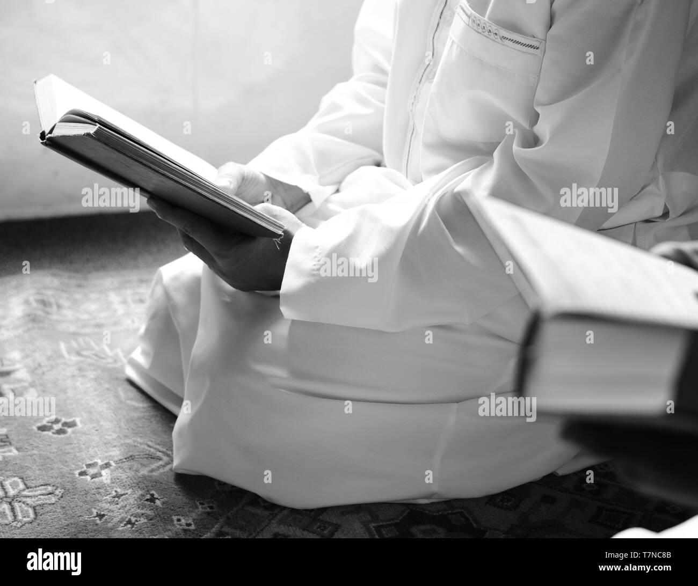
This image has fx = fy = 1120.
### Estimate the actual length of the open book at pixel (x=138, y=157).
23.0 centimetres

### How far back from the lens is the open book at pixel (x=138, y=157)?
89.0 centimetres

